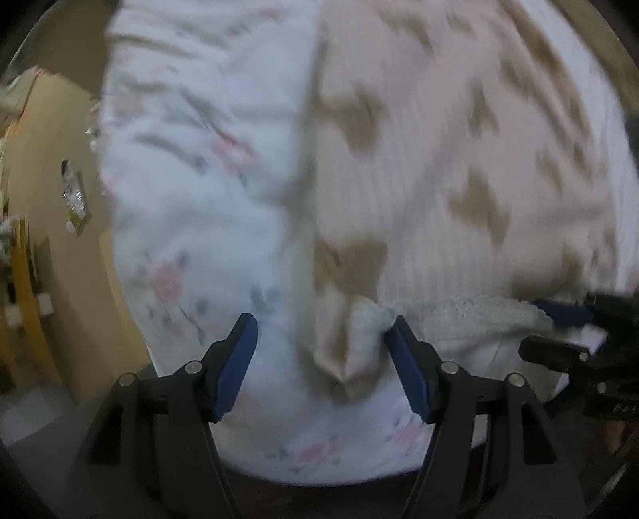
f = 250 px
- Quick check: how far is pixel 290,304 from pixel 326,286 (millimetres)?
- 22mm.
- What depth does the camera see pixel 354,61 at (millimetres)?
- 110mm.
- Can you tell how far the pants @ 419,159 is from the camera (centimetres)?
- 10.9cm.
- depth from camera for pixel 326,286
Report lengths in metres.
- 0.109m.
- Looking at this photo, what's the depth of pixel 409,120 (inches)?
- 4.3in.
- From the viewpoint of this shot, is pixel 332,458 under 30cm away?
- Yes.
